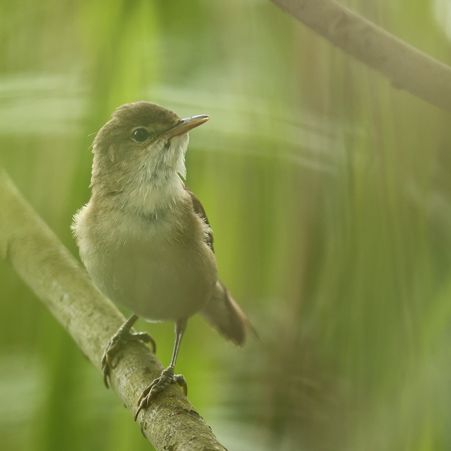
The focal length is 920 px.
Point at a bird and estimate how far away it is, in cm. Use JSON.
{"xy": [152, 235], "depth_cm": 26.5}
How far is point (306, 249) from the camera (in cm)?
30.2
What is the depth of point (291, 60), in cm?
32.2
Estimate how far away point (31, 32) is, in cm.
34.5
